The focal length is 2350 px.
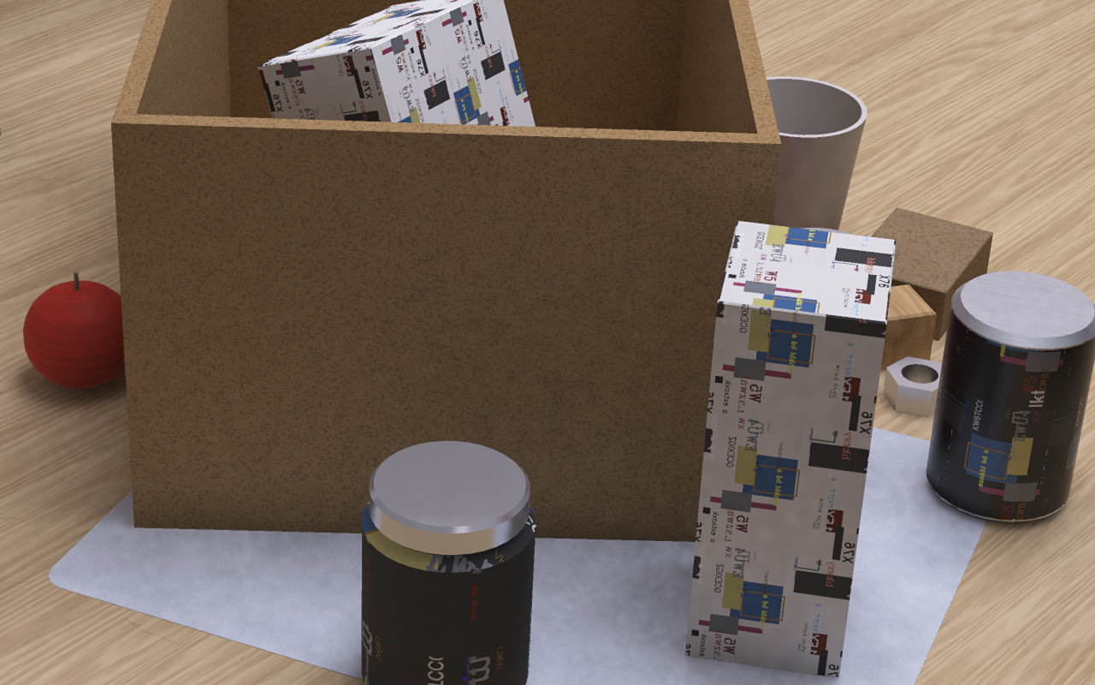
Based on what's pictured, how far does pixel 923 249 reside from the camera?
1378mm

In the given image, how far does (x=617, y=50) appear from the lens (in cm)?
145.7

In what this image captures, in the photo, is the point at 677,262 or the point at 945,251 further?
the point at 945,251

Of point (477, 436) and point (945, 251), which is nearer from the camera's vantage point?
point (477, 436)

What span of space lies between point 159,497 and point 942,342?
46.8cm

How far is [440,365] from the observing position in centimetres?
111.5

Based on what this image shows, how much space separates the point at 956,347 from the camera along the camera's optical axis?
116.5 centimetres

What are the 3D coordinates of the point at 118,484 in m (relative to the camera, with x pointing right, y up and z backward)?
(-0.218, -0.072, -1.193)

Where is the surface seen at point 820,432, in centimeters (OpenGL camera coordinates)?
(11.8, -3.9, -101.8)

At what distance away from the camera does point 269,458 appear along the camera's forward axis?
114.1 centimetres

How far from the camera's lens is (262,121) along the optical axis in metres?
1.056

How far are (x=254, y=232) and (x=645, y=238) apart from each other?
179 mm

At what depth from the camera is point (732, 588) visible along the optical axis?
1067 mm

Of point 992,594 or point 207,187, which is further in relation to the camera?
point 992,594

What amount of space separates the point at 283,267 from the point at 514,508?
173mm

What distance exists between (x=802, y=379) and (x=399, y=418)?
22.0 cm

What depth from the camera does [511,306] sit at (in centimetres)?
110.0
